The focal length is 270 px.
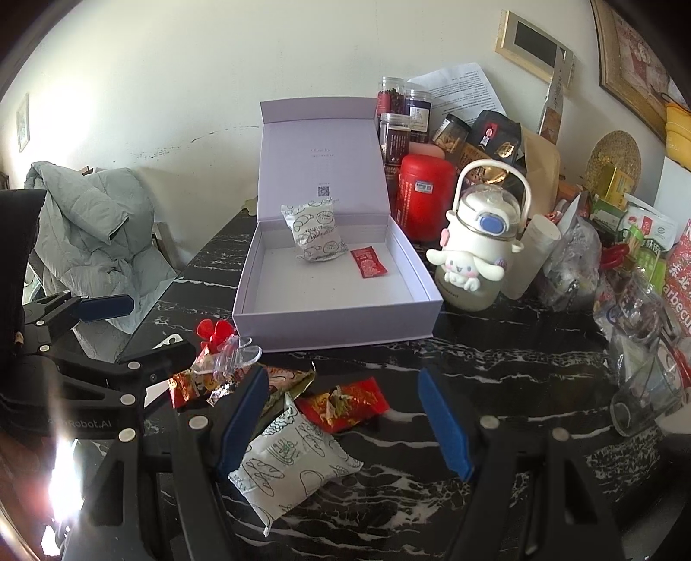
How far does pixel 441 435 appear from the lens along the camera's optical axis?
0.08 metres

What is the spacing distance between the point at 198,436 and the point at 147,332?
0.33m

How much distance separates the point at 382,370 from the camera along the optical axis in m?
0.28

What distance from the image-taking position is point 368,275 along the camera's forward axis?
1.274 feet

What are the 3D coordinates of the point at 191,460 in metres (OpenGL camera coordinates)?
(-0.041, -0.044, -0.054)

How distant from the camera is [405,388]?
0.26 meters

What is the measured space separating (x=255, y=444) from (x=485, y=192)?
0.34 meters

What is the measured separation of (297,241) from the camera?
1.267 ft

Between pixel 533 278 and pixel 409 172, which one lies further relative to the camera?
pixel 409 172

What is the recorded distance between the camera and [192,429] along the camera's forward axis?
0.07 m

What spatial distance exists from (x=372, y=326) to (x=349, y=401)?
0.299ft

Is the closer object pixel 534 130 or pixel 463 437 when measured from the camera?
pixel 463 437

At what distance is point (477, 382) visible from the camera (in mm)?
260

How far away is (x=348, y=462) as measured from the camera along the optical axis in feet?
0.62

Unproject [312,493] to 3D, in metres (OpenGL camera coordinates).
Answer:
(-0.023, -0.143, -0.157)

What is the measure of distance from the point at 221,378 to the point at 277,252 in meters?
0.27

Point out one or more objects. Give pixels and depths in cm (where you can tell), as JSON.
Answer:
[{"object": "white bread-print packet", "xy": [294, 461], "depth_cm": 15.8}, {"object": "open lilac gift box", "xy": [333, 319], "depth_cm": 26.8}, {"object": "red foil packet", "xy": [346, 403], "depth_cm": 22.0}, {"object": "grey padded jacket", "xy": [99, 228]}, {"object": "red canister", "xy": [426, 194], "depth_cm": 41.2}, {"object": "small red sachet", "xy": [367, 263], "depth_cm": 40.6}]
